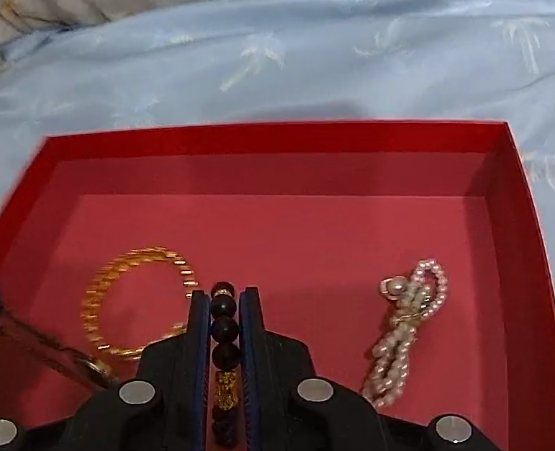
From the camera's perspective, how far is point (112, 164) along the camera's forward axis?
0.771ft

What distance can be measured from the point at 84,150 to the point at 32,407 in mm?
141

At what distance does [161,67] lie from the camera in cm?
29.7

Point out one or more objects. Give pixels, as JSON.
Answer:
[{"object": "gold bangle", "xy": [137, 299]}, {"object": "dark bead bracelet", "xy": [227, 331]}]

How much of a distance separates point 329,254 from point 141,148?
11.0 centimetres

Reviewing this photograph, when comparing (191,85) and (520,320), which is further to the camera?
(191,85)

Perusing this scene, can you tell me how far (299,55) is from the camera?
0.271 meters

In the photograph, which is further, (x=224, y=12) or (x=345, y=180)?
(x=224, y=12)

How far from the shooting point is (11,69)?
0.366 meters

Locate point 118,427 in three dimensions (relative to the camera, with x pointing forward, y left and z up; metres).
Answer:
(0.068, 0.027, -0.036)

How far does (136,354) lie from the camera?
18.7 cm

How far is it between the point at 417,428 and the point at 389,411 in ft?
0.299

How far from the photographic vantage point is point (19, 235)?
0.207 meters

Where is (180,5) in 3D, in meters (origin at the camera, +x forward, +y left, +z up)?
(0.339, 0.079, 0.186)

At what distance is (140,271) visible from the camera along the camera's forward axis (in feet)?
0.713

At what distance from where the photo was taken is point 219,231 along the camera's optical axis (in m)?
0.226

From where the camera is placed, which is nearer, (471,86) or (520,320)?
(520,320)

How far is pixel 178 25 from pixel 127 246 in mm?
192
